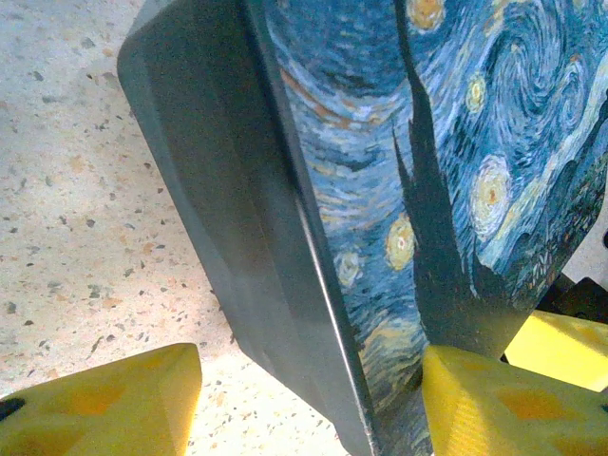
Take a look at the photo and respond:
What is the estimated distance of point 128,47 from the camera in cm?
9.1

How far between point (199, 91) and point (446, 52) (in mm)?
50

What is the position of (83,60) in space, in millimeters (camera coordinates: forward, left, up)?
(99, 60, 45)

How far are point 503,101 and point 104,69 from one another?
0.353 feet

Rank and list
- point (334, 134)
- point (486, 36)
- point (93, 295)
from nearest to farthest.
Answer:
point (334, 134), point (486, 36), point (93, 295)

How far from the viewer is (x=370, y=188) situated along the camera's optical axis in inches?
2.65

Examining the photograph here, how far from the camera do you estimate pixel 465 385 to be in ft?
0.228

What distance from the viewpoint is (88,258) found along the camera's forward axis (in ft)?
0.352

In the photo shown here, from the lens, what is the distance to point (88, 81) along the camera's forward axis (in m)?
0.100

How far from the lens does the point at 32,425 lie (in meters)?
0.057

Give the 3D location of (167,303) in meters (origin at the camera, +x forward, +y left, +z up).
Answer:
(0.125, 0.046, -0.026)

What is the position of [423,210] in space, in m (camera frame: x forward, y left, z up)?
(0.079, -0.026, 0.004)

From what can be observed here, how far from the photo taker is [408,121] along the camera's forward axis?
0.071 m

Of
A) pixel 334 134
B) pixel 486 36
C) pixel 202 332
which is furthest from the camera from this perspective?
pixel 202 332

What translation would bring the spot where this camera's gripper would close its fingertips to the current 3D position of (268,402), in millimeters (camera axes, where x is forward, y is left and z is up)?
(68, 17, -42)

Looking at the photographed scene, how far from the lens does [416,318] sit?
0.085 meters

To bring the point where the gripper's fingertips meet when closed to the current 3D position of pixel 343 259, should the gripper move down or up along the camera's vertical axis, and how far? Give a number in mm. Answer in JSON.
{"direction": "up", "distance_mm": 28}

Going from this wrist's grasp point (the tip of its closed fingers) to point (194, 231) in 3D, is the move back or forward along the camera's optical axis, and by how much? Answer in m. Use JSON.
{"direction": "forward", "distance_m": 0.024}

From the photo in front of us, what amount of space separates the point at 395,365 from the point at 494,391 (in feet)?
0.072

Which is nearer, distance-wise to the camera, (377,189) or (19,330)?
(377,189)

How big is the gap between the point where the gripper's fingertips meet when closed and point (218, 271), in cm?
4.2

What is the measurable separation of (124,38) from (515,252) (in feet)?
0.439

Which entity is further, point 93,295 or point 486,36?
point 93,295

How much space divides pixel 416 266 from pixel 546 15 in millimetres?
81

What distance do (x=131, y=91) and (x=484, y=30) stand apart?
0.090 metres

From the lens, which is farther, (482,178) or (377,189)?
(482,178)

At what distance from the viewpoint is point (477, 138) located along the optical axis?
3.48 inches
